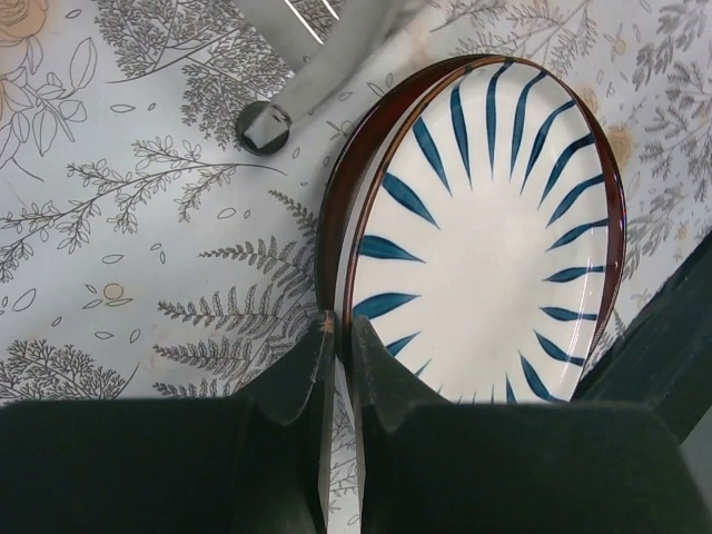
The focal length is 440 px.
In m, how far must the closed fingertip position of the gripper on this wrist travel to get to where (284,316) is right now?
0.074

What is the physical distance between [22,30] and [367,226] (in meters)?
0.150

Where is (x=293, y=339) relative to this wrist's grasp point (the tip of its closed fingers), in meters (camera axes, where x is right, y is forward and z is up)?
(-0.026, 0.070, -0.017)

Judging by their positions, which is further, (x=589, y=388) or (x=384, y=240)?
(x=589, y=388)

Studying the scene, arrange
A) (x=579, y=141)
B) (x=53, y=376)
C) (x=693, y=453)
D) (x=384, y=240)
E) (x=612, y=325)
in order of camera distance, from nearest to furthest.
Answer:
(x=693, y=453) → (x=384, y=240) → (x=53, y=376) → (x=579, y=141) → (x=612, y=325)

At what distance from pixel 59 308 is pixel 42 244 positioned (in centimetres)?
2.7

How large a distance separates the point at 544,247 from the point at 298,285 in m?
0.129

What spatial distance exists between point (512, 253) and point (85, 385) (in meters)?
0.204

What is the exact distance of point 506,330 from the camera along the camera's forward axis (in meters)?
0.222

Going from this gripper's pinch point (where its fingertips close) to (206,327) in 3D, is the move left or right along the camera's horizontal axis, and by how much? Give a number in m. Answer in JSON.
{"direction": "left", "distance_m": 0.064}

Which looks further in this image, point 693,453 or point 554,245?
point 554,245

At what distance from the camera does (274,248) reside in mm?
210

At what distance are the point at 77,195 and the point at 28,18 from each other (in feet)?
0.219

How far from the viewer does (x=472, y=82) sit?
0.592 feet

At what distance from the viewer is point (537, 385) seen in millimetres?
240

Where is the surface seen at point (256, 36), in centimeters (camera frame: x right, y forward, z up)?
(-4.1, 19.4, 10.5)

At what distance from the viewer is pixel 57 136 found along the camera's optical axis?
17.1cm

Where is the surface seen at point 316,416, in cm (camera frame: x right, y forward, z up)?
(-0.7, 9.3, -3.1)

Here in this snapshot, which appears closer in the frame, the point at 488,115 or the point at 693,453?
the point at 693,453

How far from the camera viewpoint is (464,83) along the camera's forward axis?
178mm

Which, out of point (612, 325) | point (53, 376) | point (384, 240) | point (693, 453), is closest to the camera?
point (693, 453)

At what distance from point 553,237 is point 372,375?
0.178 meters

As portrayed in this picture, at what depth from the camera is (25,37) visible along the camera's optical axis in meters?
0.163

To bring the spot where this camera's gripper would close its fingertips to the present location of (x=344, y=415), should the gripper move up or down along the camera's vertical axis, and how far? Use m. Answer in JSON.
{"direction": "down", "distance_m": 0.060}

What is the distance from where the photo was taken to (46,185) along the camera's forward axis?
17.2cm

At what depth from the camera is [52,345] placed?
18.0cm

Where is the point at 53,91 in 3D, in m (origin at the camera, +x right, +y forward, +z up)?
(-0.115, 0.169, 0.070)
